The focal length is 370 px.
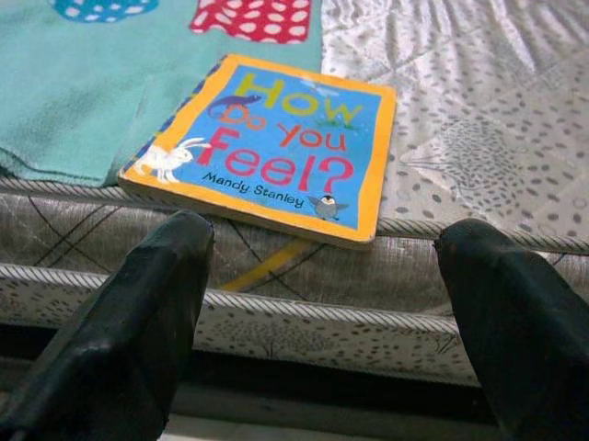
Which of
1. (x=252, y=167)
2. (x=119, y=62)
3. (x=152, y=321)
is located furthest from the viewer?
(x=119, y=62)

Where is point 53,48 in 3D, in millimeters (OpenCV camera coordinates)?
(-237, -169, 369)

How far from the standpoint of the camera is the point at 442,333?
0.278 metres

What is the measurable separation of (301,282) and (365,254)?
1.98 inches

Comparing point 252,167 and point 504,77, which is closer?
point 252,167

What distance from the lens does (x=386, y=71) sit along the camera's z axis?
1.252ft

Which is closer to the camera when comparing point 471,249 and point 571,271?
point 471,249

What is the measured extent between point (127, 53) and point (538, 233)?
0.390m

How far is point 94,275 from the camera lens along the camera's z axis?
0.944 ft

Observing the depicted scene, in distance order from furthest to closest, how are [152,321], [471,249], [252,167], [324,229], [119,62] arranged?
1. [119,62]
2. [252,167]
3. [324,229]
4. [471,249]
5. [152,321]

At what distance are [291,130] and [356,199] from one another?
8.5cm

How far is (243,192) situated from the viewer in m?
0.246

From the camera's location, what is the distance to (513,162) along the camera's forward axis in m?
0.297

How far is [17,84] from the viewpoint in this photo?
32.5cm

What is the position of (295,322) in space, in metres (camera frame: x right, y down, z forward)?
(0.001, 0.081, 0.294)

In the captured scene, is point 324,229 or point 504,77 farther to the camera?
point 504,77

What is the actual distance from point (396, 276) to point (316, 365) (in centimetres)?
17.2

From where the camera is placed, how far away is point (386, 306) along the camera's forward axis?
271 mm

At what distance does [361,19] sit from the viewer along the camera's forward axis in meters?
0.457

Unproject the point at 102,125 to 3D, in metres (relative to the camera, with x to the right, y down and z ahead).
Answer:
(-0.151, -0.074, 0.294)

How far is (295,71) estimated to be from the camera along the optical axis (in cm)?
35.5

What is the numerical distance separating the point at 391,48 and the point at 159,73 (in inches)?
9.72

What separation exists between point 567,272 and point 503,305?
22.4 centimetres
